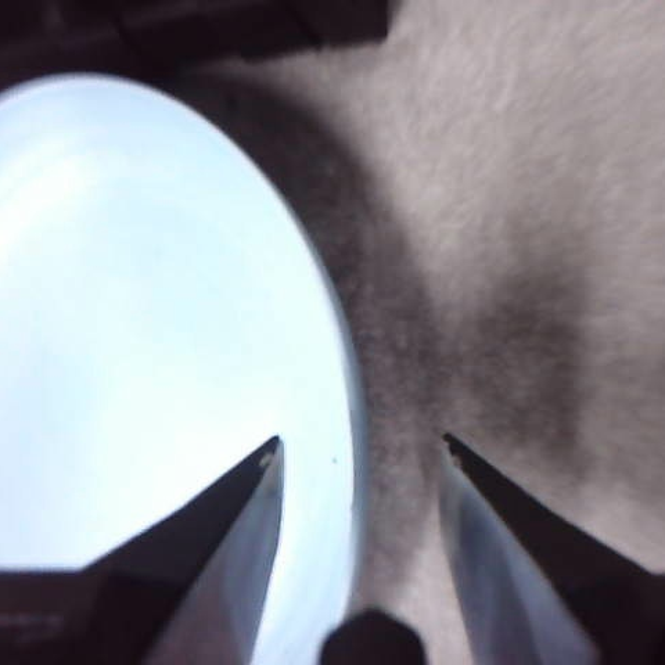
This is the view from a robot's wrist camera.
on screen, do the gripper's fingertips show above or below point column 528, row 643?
Above.

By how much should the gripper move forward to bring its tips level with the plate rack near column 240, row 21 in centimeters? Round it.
7 centimeters.

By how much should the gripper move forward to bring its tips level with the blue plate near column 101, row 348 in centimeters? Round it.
8 centimeters.

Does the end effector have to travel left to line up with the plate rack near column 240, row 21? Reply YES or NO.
YES.

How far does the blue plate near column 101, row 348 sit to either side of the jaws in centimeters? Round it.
Left by 8 centimeters.

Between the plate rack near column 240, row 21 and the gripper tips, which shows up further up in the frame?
The plate rack near column 240, row 21.

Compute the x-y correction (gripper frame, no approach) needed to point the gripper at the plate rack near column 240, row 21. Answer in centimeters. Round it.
Left by 3 centimeters, up by 9 centimeters.

